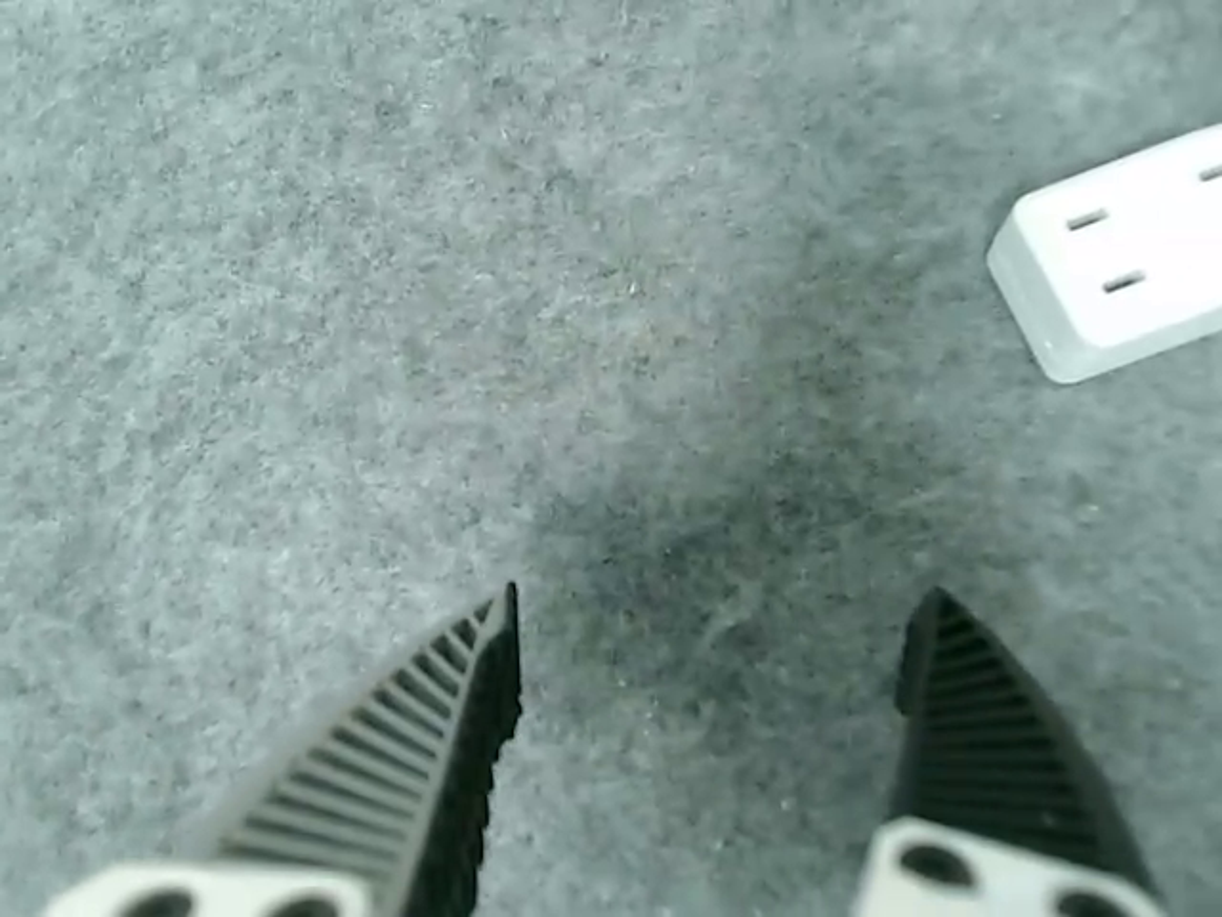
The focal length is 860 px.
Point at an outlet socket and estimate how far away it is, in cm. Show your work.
Position in the image: (1117, 268)
Endpoints: (1095, 168), (1160, 350)
Size in the image = sqrt((1160 - 1095)^2 + (350 - 168)^2) = 193 px
True size ≈ 2.6 cm
Depth = focal length * true size / size in the image = 860 * 2.6 / 193 = 11.6 cm
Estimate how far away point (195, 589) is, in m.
0.15
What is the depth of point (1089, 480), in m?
0.13
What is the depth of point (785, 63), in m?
0.14
